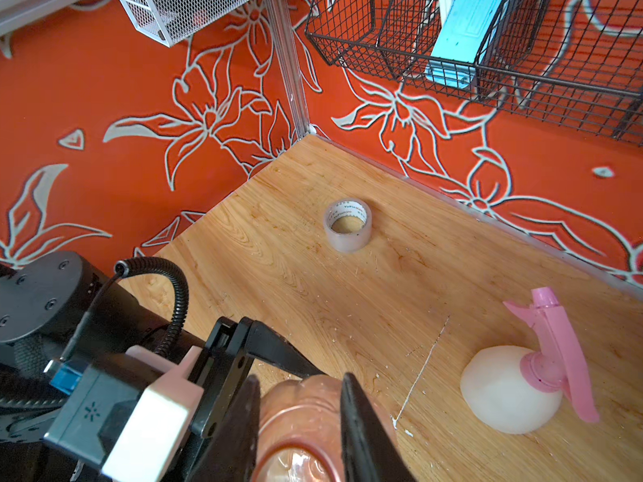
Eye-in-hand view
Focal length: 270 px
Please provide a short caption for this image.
Robotic gripper at work in a corner
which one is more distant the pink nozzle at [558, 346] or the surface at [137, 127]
the surface at [137, 127]
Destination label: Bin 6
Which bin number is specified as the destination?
Bin 6
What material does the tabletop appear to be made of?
It appears to be made of wood or a wood-effect laminate.
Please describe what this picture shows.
A black robotic gripper holds a translucent, pinkish-orange object above a wooden surface on which a roll of tape and a spray bottle stand, with floral-patterned orange-red walls and wire baskets behind.
